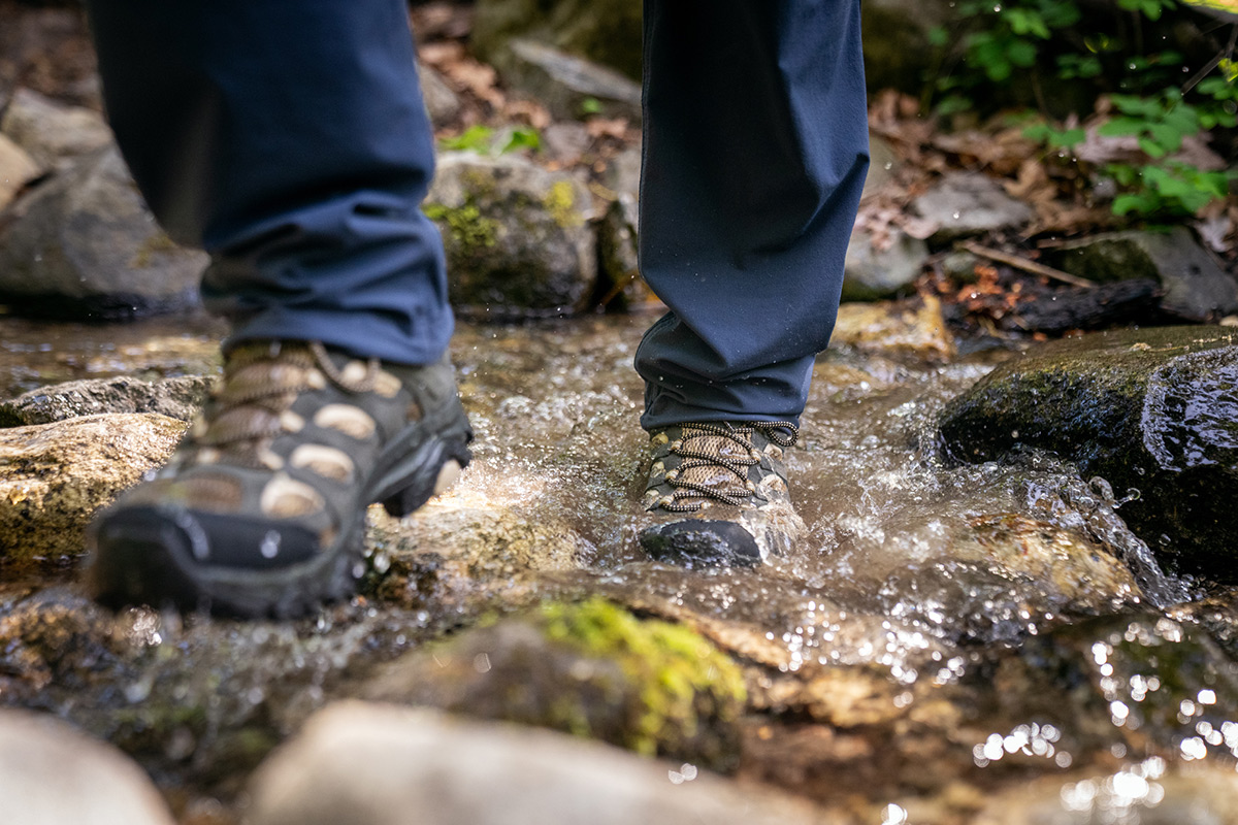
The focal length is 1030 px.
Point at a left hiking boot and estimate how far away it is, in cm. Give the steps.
Pixel: (719, 494)
Edges: (640, 534), (797, 436)
Apparent size = √((797 - 640)² + (534 - 436)²) = 185 px
Physical size ≈ 13.5 cm
Distance = focal length · physical size / apparent size = 1030 · 13.5 / 185 = 75.2 cm
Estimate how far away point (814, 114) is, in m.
0.698
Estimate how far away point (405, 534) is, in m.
0.688
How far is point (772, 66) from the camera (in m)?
0.673
